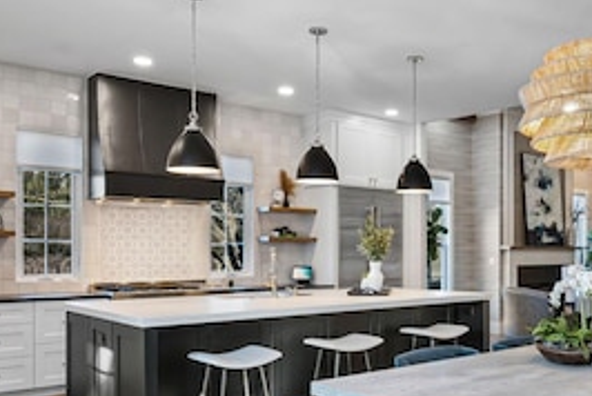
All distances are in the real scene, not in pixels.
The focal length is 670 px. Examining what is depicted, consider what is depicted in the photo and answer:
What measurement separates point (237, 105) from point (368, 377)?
5.19 metres

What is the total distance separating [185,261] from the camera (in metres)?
7.00

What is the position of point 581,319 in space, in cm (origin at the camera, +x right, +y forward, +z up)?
(126, 276, -53)

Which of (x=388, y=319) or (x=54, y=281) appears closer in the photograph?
(x=388, y=319)

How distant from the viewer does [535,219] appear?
9.89 metres

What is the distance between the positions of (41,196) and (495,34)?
13.7ft

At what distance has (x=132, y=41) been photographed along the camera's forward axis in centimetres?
541

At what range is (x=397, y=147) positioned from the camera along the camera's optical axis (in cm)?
786

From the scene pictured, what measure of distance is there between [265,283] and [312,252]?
2.05 feet

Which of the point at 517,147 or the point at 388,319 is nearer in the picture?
the point at 388,319

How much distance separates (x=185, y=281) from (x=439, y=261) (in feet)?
14.1

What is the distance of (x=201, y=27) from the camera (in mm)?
4994

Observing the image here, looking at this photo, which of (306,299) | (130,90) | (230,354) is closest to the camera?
(230,354)

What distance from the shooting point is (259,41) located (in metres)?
5.23

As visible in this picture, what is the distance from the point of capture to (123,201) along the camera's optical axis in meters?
6.51

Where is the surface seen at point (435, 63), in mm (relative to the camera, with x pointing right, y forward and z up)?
(1162, 5507, 1103)

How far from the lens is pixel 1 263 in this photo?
6247mm

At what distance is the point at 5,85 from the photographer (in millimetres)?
6387

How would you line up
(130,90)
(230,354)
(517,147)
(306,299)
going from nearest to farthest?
(230,354) → (306,299) → (130,90) → (517,147)

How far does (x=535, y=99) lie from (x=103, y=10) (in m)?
3.06

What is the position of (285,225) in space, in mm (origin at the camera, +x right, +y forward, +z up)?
(-65, 7581, -320)

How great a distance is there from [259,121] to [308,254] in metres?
1.54

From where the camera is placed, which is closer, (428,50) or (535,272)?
(428,50)
